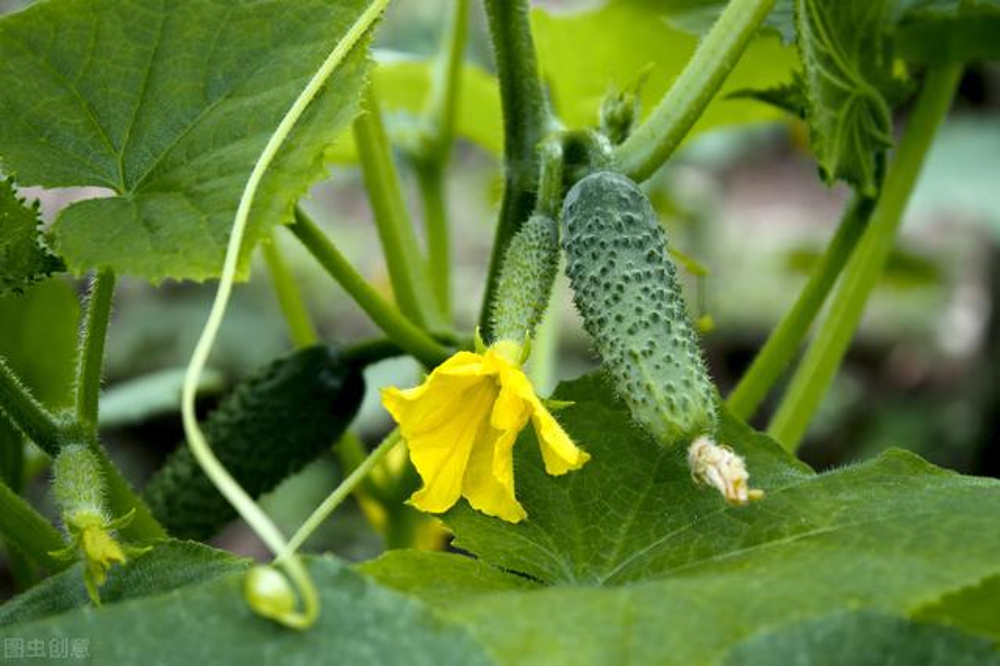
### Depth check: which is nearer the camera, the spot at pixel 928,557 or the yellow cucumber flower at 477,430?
the spot at pixel 928,557

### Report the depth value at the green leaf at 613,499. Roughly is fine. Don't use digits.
fifty-five centimetres

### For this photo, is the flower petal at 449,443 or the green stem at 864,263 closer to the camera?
the flower petal

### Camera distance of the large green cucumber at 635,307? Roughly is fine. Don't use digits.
fifty-three centimetres

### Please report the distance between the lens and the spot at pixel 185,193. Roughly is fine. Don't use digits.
fifty-three centimetres

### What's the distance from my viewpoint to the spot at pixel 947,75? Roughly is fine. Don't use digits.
seventy-one centimetres

